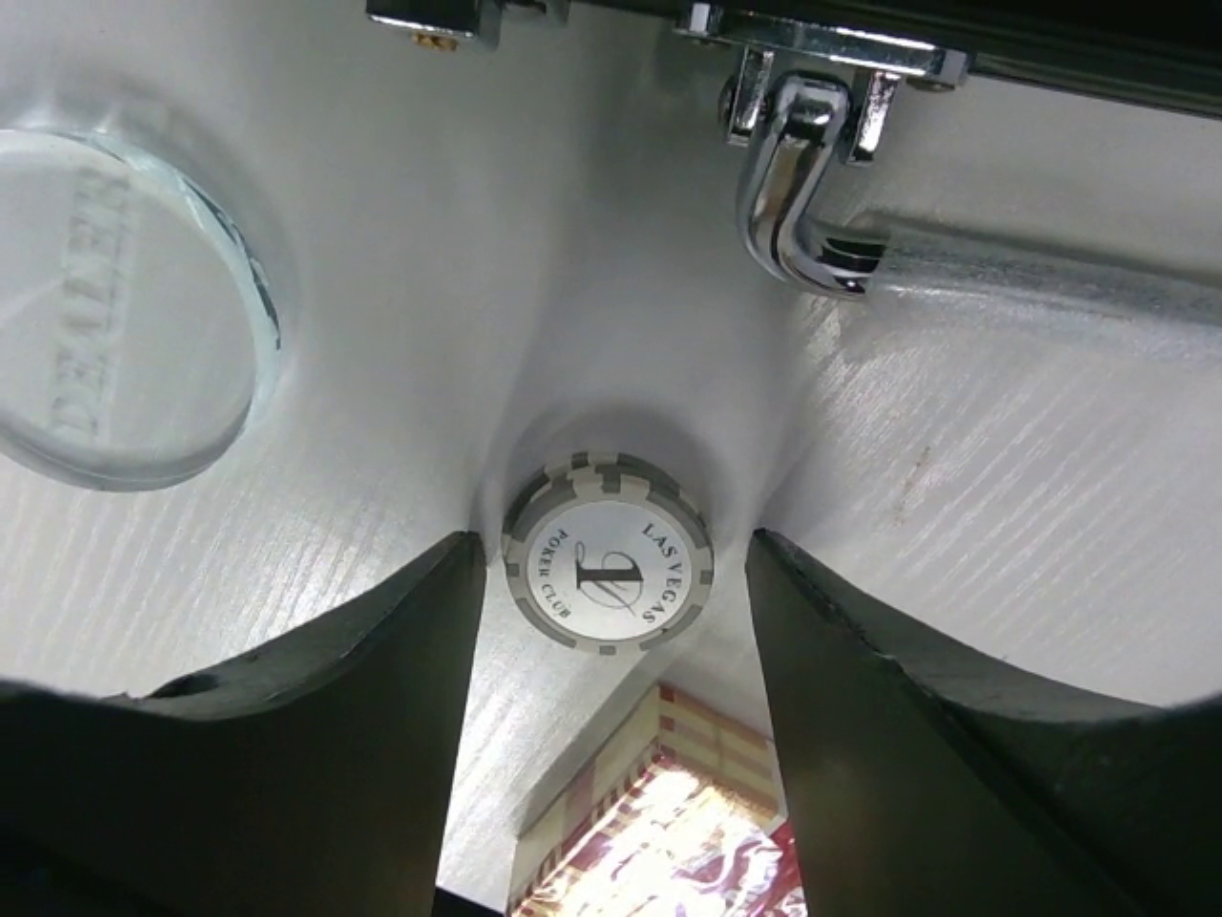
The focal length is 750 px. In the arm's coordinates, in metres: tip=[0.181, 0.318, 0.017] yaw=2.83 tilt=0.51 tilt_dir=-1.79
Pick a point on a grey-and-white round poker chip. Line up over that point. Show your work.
Grey-and-white round poker chip: at (608, 553)
Going straight down, the gripper lands at: (613, 547)
Gap right in the picture: about -0.001 m
Gap up in the picture: about 0.002 m
Picture right, in the arm's axes = (cos(yaw), sin(yaw)) = (cos(2.83), sin(2.83)) = (-0.952, 0.307)
Picture up, in the arm's axes = (-sin(yaw), cos(yaw)) = (-0.307, -0.952)
Move = gap right * picture right + gap up * picture up = -0.001 * (-0.952, 0.307) + 0.002 * (-0.307, -0.952) = (0.000, -0.002) m
New position = tip + move = (0.181, 0.318) + (0.000, -0.002) = (0.181, 0.316) m
Length of the move = sqrt(0.000^2 + (-0.002)^2) = 0.002 m
Lined up before moving (within 0.02 m)? 0.002 < 0.02, so yes
